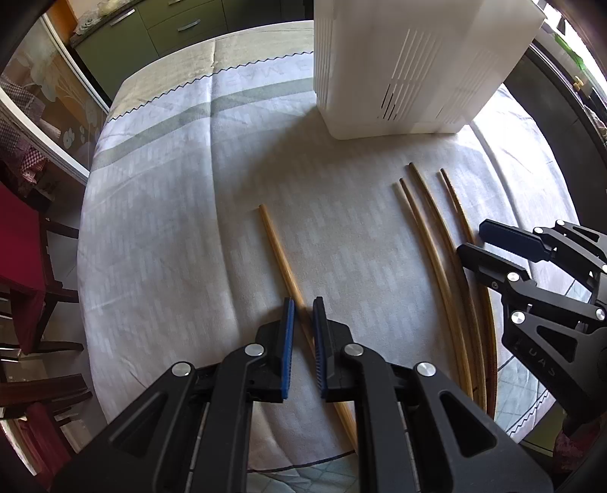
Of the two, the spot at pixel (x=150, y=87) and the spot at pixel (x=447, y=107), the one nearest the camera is the spot at pixel (x=447, y=107).
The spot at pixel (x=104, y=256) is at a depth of 0.137 meters.
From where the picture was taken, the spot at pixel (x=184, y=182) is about 0.150 meters away.
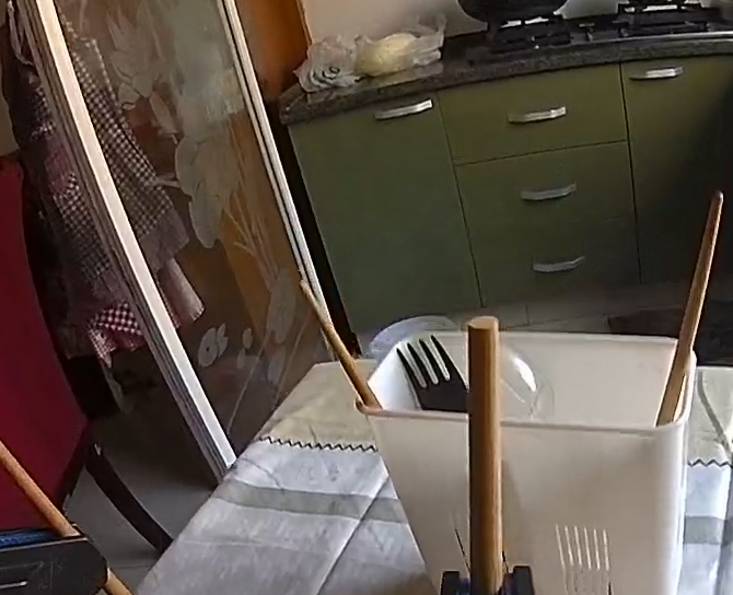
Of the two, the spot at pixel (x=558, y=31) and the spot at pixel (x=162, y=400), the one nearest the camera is the spot at pixel (x=558, y=31).
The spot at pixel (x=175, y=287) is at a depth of 1.135 meters.
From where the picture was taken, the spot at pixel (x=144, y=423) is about 2.129 meters away.
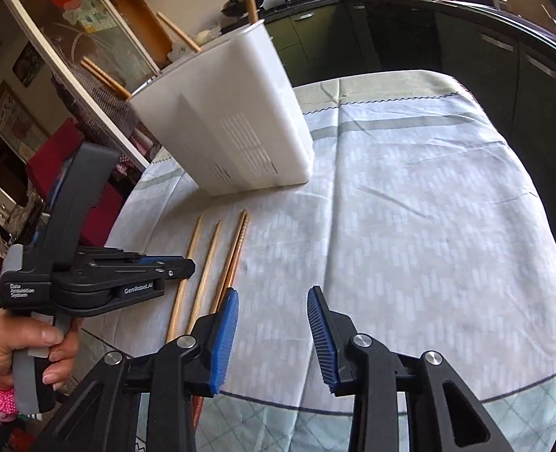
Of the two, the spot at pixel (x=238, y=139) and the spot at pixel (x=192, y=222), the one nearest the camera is the spot at pixel (x=238, y=139).
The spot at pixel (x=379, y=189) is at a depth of 0.208 meters.
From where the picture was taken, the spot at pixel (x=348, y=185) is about 0.224 meters away.
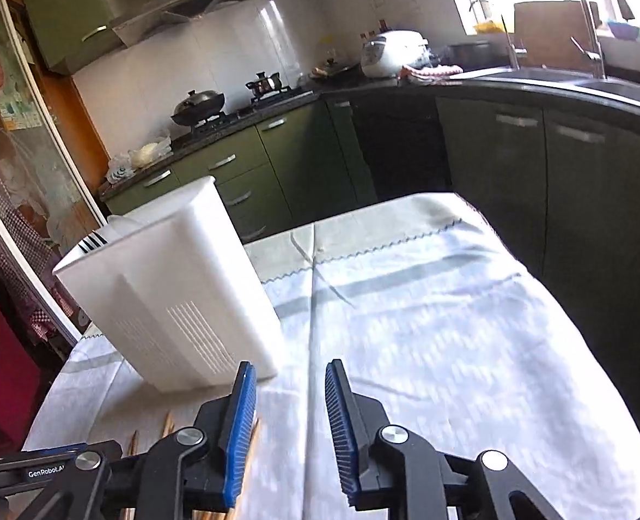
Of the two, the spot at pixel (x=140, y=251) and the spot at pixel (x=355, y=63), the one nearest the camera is the spot at pixel (x=140, y=251).
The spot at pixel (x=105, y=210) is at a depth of 1.486 meters.
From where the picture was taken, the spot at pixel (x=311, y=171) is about 1.818 meters away.
